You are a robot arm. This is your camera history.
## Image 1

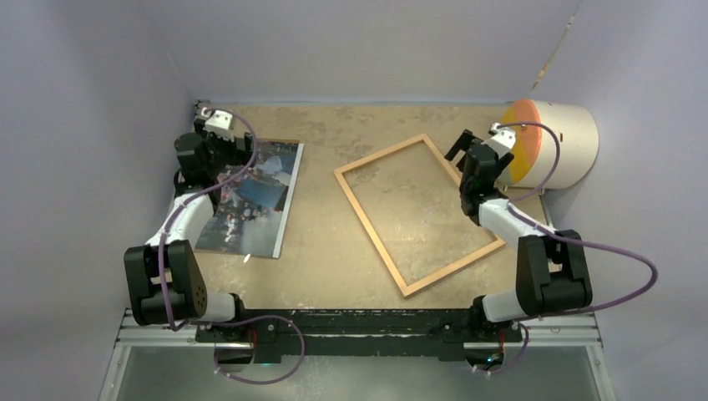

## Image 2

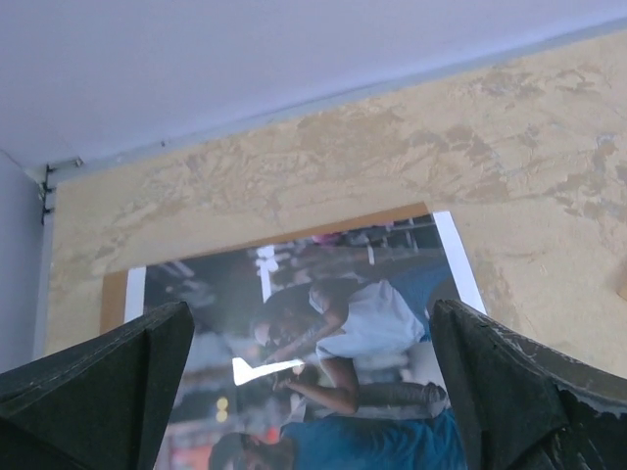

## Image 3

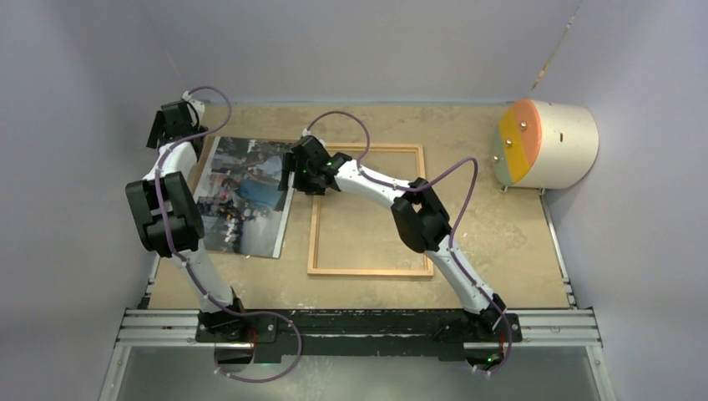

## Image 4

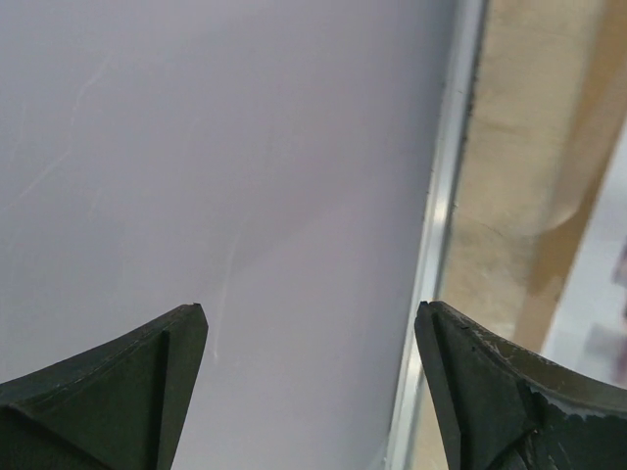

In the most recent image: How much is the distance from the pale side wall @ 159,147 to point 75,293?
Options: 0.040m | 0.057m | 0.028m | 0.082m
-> 0.057m
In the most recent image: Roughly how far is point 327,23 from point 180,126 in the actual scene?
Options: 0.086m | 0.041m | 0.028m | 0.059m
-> 0.086m
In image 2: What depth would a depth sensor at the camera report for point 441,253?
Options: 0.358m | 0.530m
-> 0.358m
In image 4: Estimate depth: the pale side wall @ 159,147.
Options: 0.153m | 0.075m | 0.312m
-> 0.153m
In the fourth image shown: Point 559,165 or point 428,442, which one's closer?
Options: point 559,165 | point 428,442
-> point 559,165
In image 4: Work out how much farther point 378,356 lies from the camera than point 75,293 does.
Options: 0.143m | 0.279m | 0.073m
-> 0.143m
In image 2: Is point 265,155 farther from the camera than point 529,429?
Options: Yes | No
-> Yes
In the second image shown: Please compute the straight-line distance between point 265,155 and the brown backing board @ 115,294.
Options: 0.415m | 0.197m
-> 0.197m
